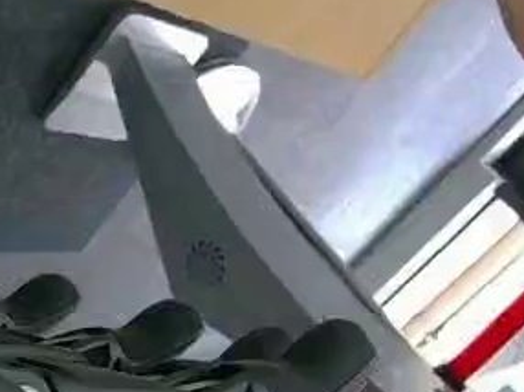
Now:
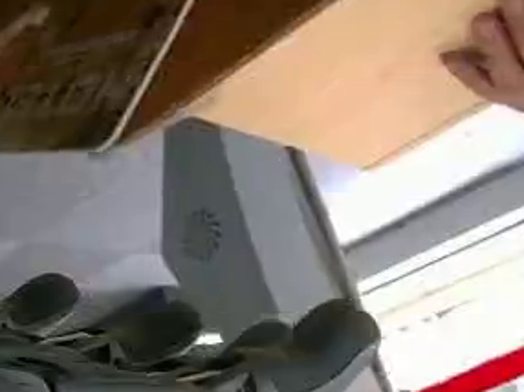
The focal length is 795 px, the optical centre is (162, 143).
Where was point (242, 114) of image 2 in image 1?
[257, 23]
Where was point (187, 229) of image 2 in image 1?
[188, 259]
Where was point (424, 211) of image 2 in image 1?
[389, 228]
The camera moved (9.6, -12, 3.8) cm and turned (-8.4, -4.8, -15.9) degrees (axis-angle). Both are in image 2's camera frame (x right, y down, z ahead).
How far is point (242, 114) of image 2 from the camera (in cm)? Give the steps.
Match in image 1: (257, 23)
Lens distortion: small
Corrected for the turn = (257, 23) rotated by (8.4, 4.8, 15.9) degrees = (376, -59)
Disparity in y = -59 - 114 = -173 px
Pixels from centre = -59 - 143 = -202 px
Depth = (focal length · move down - pixels from centre · move ahead) / disparity = (795 · (-12) - (-202) · 3.8) / (-173) = (-9540 - (-767.6)) / (-173) = -8772.4 / (-173) = 50.7 cm
